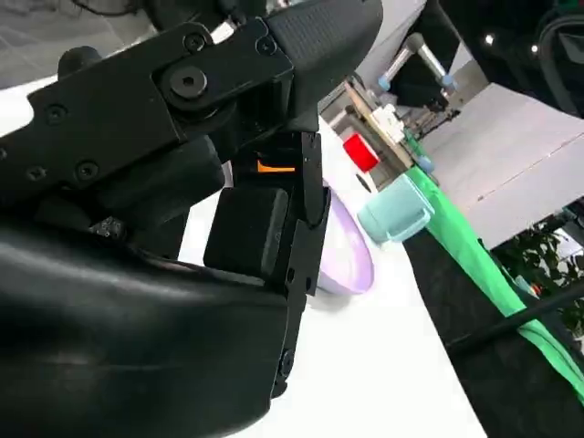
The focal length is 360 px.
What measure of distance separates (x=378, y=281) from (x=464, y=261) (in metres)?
0.553

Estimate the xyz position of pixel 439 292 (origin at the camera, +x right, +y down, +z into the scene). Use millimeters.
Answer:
(359, 172, 871)

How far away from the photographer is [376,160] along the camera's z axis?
890mm

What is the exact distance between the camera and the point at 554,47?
356.8 centimetres

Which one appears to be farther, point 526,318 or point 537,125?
point 537,125

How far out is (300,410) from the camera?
19.3 centimetres

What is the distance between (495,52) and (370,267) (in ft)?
15.296

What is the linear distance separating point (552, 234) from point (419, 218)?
16.275ft

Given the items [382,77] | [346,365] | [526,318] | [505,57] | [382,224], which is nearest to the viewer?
[346,365]

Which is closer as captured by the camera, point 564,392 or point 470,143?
point 564,392

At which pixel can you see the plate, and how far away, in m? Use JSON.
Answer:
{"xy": [351, 259], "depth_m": 0.370}

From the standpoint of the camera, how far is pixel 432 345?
46.1 cm

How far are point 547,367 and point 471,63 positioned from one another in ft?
13.923

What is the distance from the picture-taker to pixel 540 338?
0.665 metres

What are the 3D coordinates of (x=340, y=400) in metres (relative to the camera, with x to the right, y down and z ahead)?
(0.031, 0.114, 0.227)

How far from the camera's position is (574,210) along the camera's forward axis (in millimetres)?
4350

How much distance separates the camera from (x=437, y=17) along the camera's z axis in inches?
109.36

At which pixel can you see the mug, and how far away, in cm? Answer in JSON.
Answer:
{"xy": [397, 211], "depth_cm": 52.6}

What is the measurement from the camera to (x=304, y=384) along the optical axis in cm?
20.9
